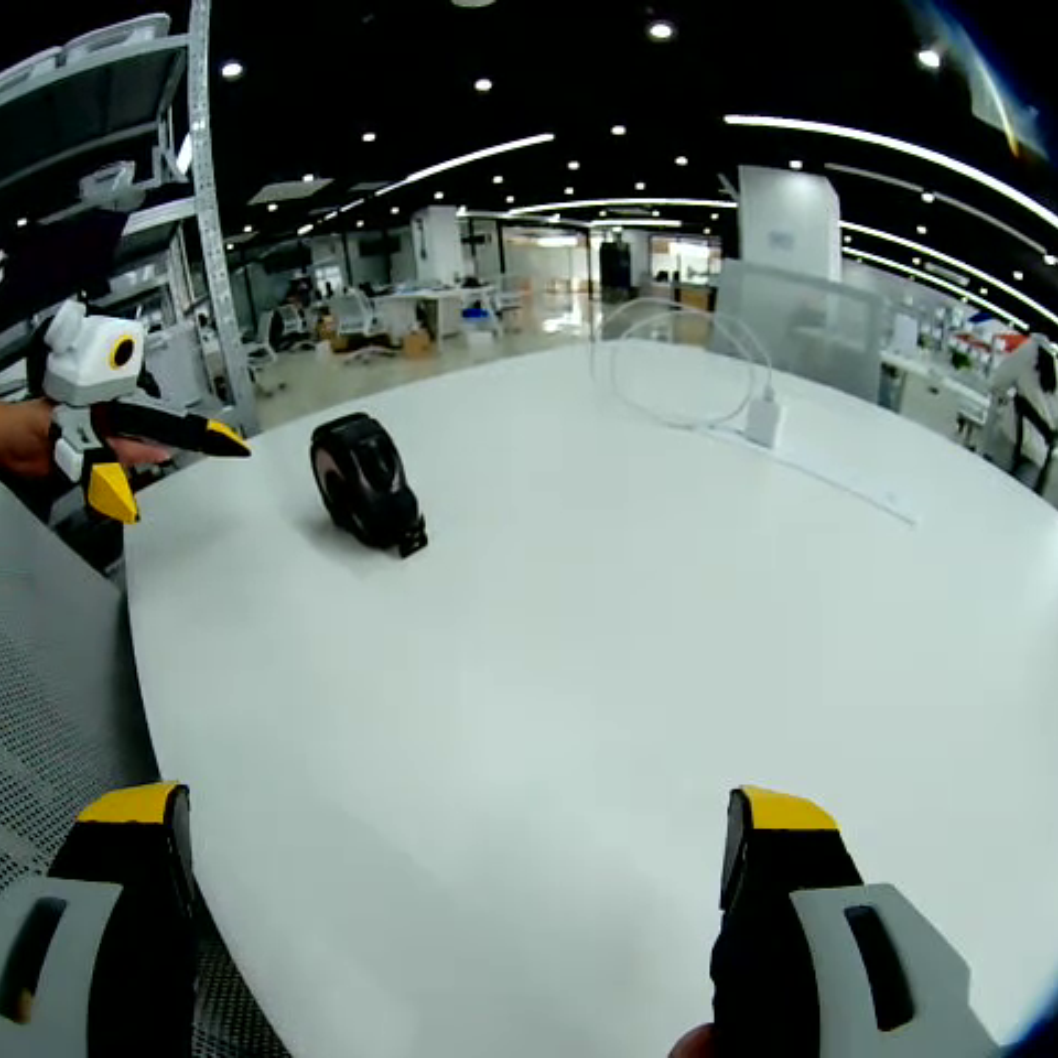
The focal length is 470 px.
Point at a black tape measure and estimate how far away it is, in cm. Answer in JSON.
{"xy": [358, 468], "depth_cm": 30.3}
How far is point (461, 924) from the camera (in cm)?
12.5
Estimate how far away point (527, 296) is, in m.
4.906
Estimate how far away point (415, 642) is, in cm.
24.5
